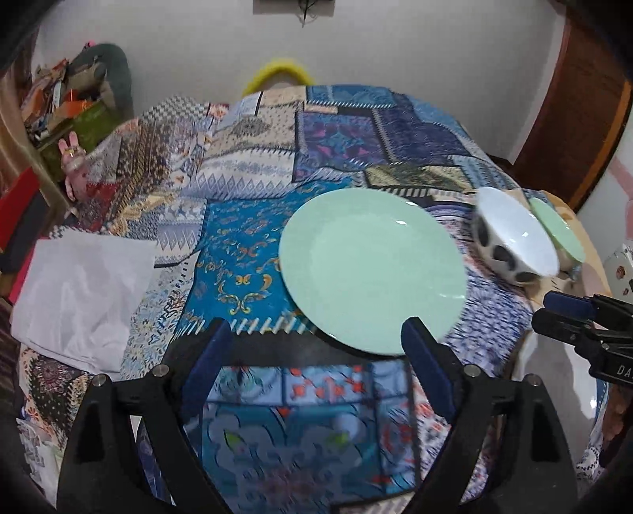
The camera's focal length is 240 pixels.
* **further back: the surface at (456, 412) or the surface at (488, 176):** The surface at (488, 176)
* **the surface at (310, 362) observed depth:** 16.3 cm
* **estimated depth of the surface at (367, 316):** 18.5 cm
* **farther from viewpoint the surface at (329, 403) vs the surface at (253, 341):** The surface at (253, 341)
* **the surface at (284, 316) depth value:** 18.3 cm
